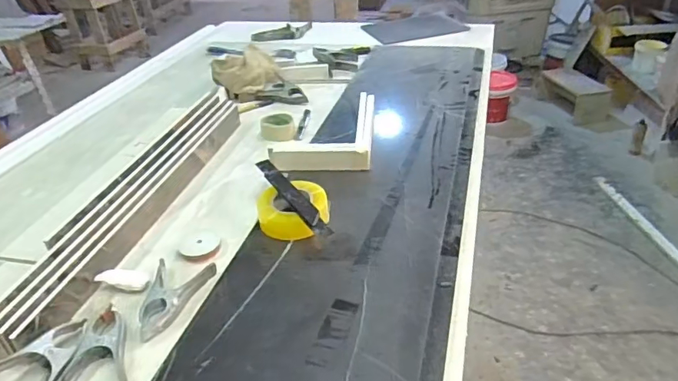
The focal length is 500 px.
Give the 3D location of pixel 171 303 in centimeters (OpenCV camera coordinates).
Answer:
(-27.0, 18.1, 80.5)

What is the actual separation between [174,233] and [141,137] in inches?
16.02

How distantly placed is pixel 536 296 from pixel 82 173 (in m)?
1.69

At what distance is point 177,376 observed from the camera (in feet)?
2.30

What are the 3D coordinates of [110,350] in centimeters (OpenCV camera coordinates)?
(-33.8, 23.7, 74.1)

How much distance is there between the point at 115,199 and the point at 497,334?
1565 mm

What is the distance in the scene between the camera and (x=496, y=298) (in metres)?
2.08

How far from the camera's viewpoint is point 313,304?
80.2 centimetres

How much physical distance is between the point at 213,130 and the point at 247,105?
0.24 metres

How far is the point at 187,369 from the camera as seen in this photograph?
707 millimetres

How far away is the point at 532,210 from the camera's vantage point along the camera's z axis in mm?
2479

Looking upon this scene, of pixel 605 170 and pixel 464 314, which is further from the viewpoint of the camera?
pixel 605 170

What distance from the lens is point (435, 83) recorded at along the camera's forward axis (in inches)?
60.19

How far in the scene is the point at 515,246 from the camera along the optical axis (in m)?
2.33

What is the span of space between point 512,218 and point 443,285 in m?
1.78

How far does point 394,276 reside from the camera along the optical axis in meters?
0.84

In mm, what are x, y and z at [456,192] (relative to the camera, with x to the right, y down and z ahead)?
(242, 4, 1036)

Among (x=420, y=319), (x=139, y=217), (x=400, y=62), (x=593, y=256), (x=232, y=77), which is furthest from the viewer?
(x=593, y=256)

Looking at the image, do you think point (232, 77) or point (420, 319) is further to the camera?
point (232, 77)

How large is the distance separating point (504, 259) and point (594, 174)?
0.78m

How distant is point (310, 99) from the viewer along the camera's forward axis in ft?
4.81

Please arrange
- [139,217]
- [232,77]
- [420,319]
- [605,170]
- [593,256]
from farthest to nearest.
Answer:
[605,170] > [593,256] > [232,77] > [139,217] > [420,319]
